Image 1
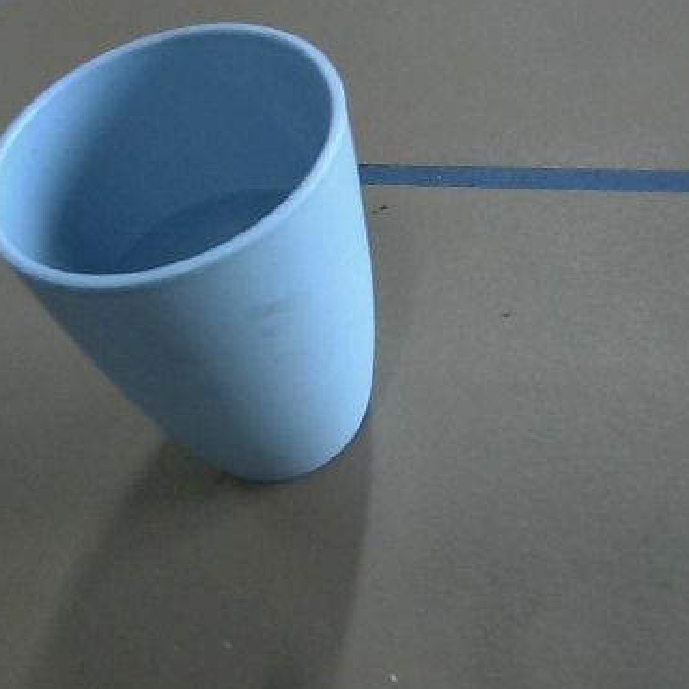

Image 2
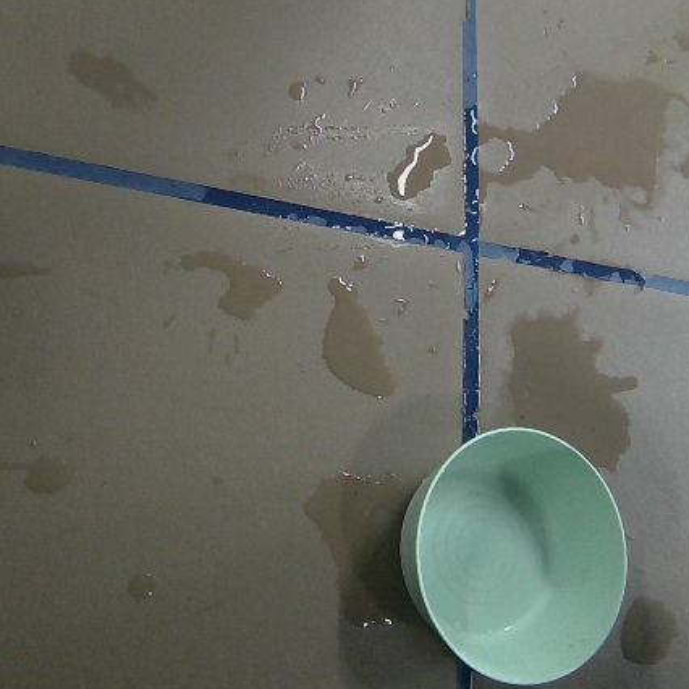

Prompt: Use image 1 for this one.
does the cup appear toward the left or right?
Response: Left

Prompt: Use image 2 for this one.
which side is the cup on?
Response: Right

